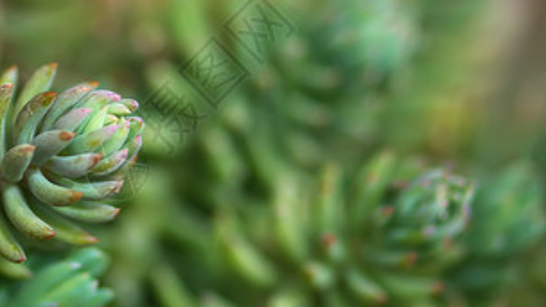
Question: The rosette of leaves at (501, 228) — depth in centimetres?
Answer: The depth is 19.4 cm.

